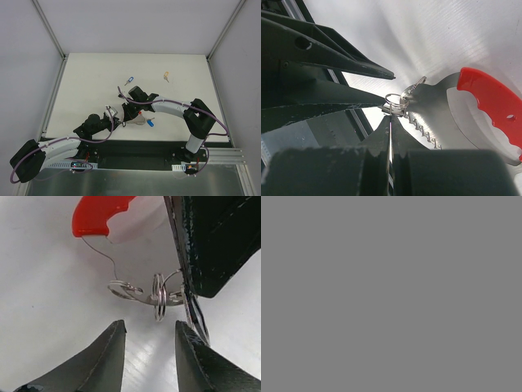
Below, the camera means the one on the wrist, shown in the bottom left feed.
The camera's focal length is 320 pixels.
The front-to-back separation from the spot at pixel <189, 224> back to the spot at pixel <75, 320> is 8.9 centimeters.
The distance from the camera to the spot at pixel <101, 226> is 18.8 centimeters.
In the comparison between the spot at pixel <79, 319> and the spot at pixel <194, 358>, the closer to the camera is the spot at pixel <194, 358>.
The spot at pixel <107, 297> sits 20.3 centimeters from the camera.
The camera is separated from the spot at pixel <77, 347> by 19.3 centimeters.
